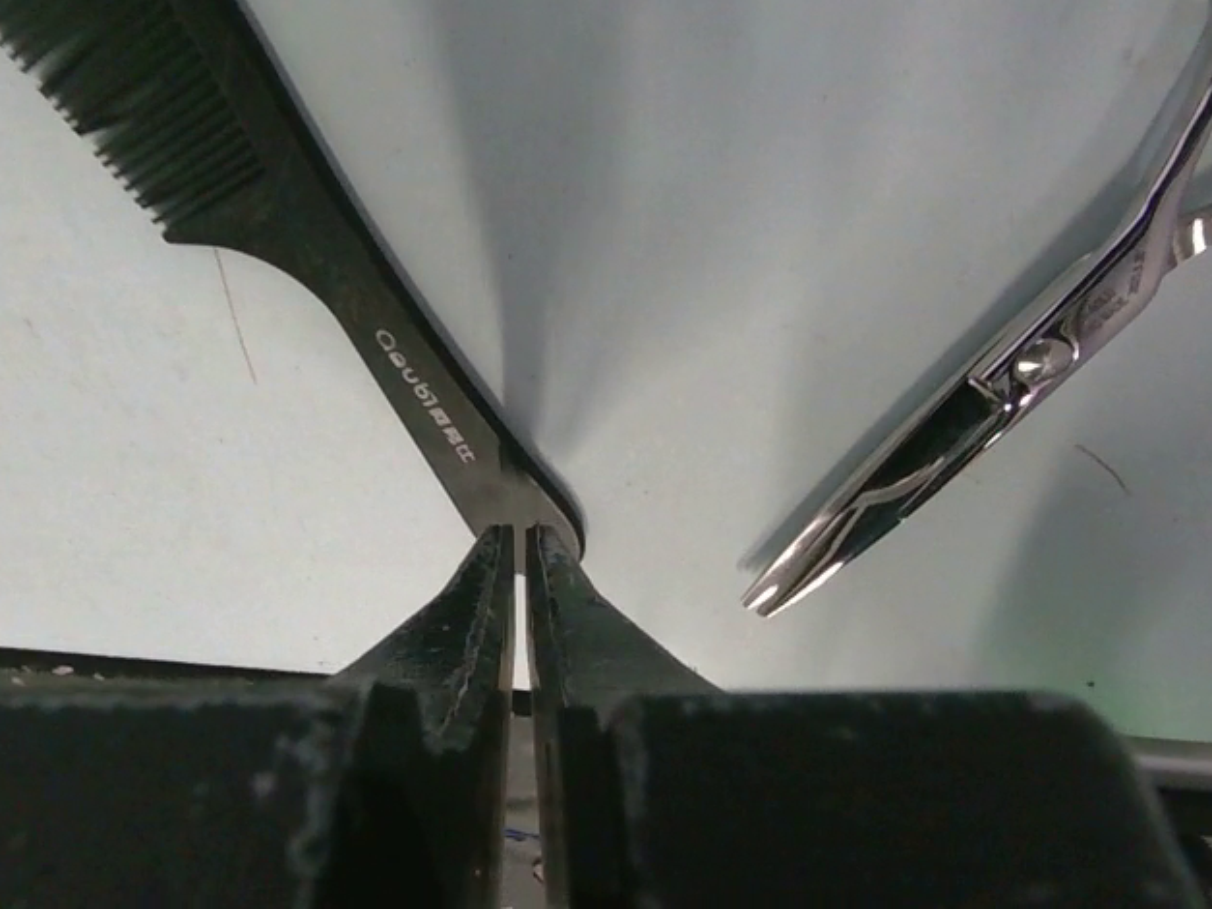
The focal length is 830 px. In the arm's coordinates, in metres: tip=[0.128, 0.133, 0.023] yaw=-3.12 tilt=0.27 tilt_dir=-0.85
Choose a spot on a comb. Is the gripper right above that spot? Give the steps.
Comb: pixel (144, 53)
Spot straight below the gripper: (531, 500)
Offset right in the picture ≈ -0.054 m
Offset up in the picture ≈ 0.077 m
Picture right, in the arm's axes = (cos(yaw), sin(yaw)) = (cos(-3.12), sin(-3.12)) = (-1.000, -0.022)
Picture up, in the arm's axes = (-sin(yaw), cos(yaw)) = (0.022, -1.000)
Move = offset right * picture right + offset up * picture up = -0.054 * (-1.000, -0.022) + 0.077 * (0.022, -1.000) = (0.056, -0.076) m
New position = tip + move = (0.128, 0.133) + (0.056, -0.076) = (0.184, 0.057) m
Length of the move = sqrt(0.056^2 + (-0.076)^2) = 0.094 m
Lined up (within 0.02 m)? 0.094 >= 0.02, so no
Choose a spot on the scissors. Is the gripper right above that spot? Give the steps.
Scissors: pixel (1087, 304)
Spot straight below the gripper: (531, 500)
Offset right in the picture ≈ 0.079 m
Offset up in the picture ≈ 0.050 m
Picture right, in the arm's axes = (cos(yaw), sin(yaw)) = (cos(-3.12), sin(-3.12)) = (-1.000, -0.022)
Picture up, in the arm's axes = (-sin(yaw), cos(yaw)) = (0.022, -1.000)
Move = offset right * picture right + offset up * picture up = 0.079 * (-1.000, -0.022) + 0.050 * (0.022, -1.000) = (-0.078, -0.052) m
New position = tip + move = (0.128, 0.133) + (-0.078, -0.052) = (0.050, 0.081) m
Length of the move = sqrt((-0.078)^2 + (-0.052)^2) = 0.094 m
Lined up (within 0.02 m)? 0.094 >= 0.02, so no
